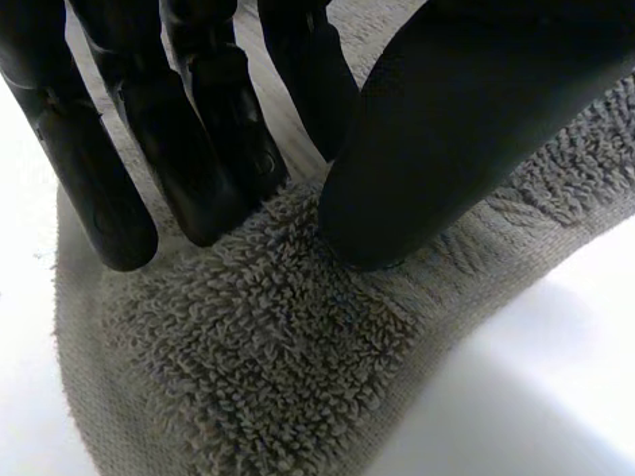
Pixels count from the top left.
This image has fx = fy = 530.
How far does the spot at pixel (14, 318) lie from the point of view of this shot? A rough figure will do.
16 cm, roughly.
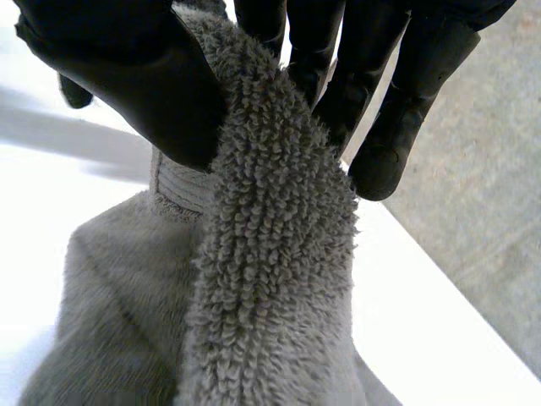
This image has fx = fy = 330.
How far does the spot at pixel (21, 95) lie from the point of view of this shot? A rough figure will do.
33 cm, roughly.
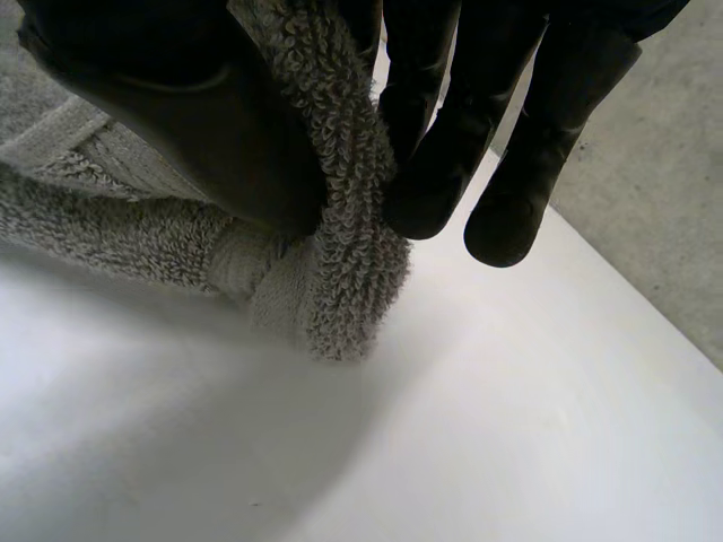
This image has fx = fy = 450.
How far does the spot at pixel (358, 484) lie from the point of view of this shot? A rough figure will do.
17 cm, roughly.
